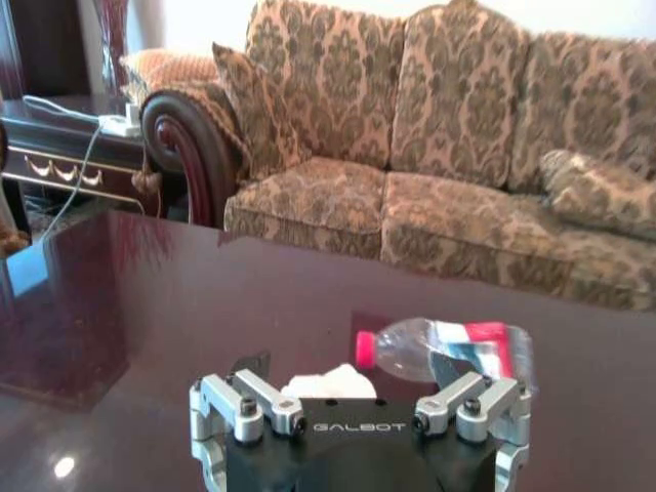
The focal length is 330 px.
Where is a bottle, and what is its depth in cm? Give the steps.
Location: (400, 349)
Opposite edges: (356, 348), (531, 353)
Apparent size = √((531 - 356)² + (353 - 348)²) = 175 px
Actual size ≈ 22.9 cm
Depth = focal length × actual size / apparent size = 330 × 22.9 / 175 = 43.2 cm
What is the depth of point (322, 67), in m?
1.607
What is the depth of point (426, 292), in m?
0.650
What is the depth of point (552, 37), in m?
1.505
